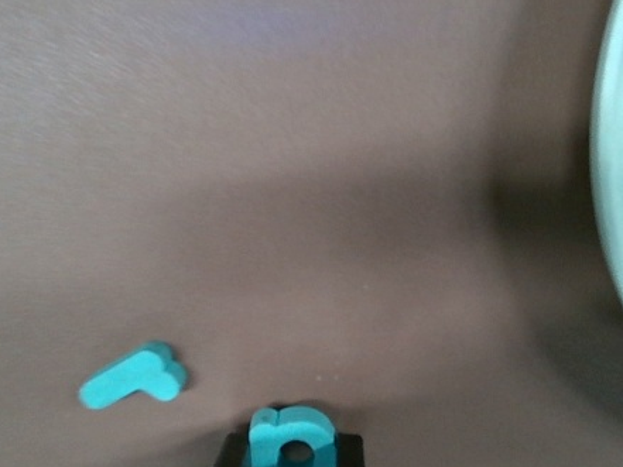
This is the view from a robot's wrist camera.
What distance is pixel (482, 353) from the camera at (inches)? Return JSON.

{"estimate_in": 6.2}

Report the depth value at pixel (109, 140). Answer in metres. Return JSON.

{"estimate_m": 0.146}

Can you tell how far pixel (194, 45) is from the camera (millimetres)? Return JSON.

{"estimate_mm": 143}

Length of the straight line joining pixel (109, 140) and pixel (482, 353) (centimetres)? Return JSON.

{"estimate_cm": 11.9}

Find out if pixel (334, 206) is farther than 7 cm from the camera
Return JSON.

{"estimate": true}

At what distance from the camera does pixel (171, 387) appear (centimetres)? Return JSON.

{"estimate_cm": 15.1}

